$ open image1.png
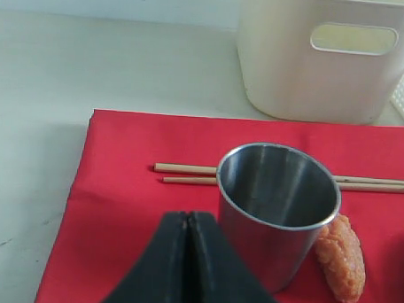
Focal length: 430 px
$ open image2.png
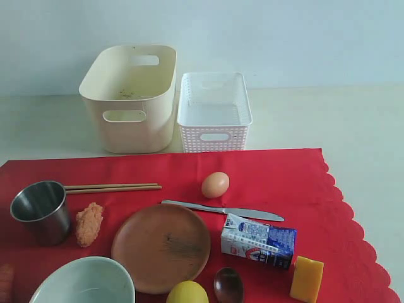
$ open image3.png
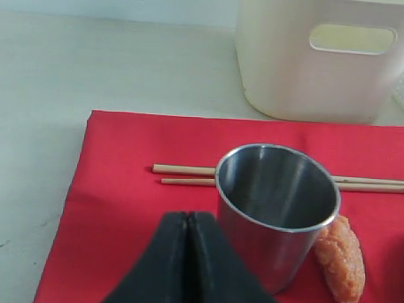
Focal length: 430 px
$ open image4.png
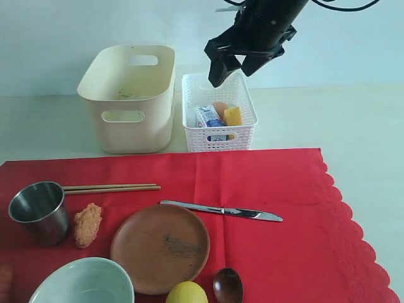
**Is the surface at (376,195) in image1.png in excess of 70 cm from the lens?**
No

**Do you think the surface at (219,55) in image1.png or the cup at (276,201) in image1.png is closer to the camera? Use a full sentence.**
From the camera's viewpoint, the closer of the surface at (219,55) in image1.png and the cup at (276,201) in image1.png is the cup at (276,201) in image1.png.

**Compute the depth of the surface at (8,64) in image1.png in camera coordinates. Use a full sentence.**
The distance from the camera to the surface at (8,64) in image1.png is 51.0 cm.

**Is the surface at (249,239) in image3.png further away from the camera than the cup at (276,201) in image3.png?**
No

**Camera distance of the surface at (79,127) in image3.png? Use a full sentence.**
The camera sees the surface at (79,127) in image3.png at a depth of 43.0 cm.

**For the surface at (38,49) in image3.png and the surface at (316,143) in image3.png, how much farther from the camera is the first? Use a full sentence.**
The depth of the surface at (38,49) in image3.png exceeds that of the surface at (316,143) in image3.png by 12.2 cm.

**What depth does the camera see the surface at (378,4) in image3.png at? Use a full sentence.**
The image puts the surface at (378,4) in image3.png at a depth of 38.3 cm.

